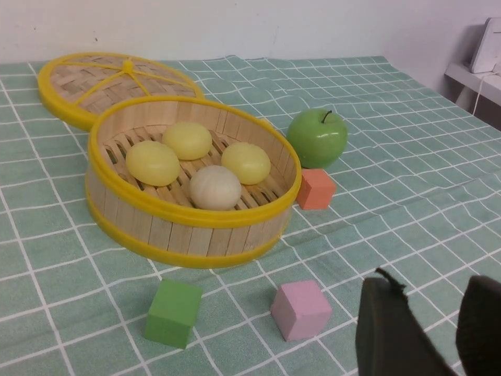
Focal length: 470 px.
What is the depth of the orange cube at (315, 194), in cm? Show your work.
Real size ≈ 4.9 cm
Opposite edges: (313, 209), (320, 169)
Size in the image = sqrt((320 - 313)^2 + (209 - 169)^2) = 41 px
Depth = focal length * real size / size in the image = 470 * 4.9 / 41 = 56.2 cm
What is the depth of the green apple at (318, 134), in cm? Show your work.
Real size ≈ 7.8 cm
Opposite edges: (305, 110), (333, 162)
Size in the image = sqrt((333 - 305)^2 + (162 - 110)^2) = 59 px
Depth = focal length * real size / size in the image = 470 * 7.8 / 59 = 62.1 cm
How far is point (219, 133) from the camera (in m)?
0.587
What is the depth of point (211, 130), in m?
0.589
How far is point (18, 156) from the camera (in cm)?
50.0
